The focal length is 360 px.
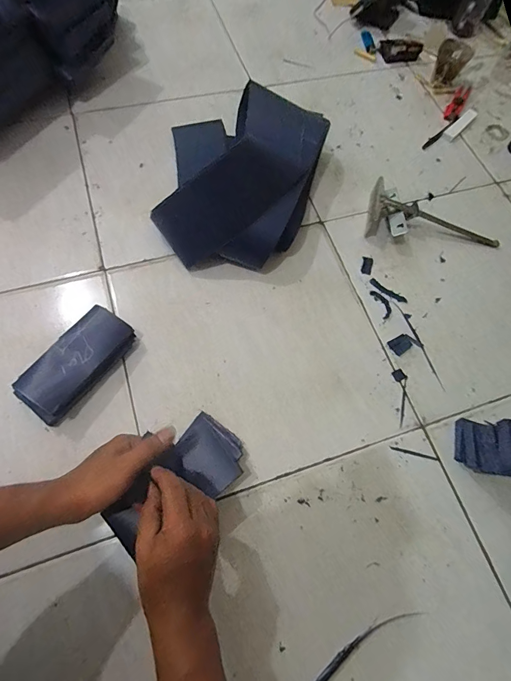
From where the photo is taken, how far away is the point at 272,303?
0.606 meters

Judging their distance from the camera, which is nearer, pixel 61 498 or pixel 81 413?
pixel 61 498

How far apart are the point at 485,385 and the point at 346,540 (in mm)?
325

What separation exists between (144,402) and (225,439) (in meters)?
0.139

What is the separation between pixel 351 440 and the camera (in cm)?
52.8

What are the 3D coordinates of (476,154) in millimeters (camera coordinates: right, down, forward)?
(469, -395, 768)

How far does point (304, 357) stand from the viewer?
57.2cm

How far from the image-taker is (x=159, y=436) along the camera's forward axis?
38.8cm

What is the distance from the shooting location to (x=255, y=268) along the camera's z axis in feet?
2.035

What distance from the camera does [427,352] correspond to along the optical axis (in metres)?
0.583

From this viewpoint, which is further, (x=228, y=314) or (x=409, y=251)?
(x=409, y=251)

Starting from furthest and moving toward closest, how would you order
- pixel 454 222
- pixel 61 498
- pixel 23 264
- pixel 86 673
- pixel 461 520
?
pixel 454 222 → pixel 23 264 → pixel 461 520 → pixel 86 673 → pixel 61 498

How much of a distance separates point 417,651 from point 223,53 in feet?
3.774

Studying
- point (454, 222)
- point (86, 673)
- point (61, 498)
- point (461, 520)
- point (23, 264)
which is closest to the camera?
point (61, 498)

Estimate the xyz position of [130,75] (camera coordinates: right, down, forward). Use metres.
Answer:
(-0.274, -0.582, 0.792)

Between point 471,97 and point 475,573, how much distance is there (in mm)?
965

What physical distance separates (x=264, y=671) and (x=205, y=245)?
1.859 ft

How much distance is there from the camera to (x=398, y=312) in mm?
609

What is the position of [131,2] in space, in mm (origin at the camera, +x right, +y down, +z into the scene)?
(-317, -862, 920)

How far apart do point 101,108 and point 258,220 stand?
1.620ft

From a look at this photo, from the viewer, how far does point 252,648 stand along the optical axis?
1.396 ft

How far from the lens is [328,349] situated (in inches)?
22.83

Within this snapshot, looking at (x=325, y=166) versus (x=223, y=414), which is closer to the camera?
(x=223, y=414)
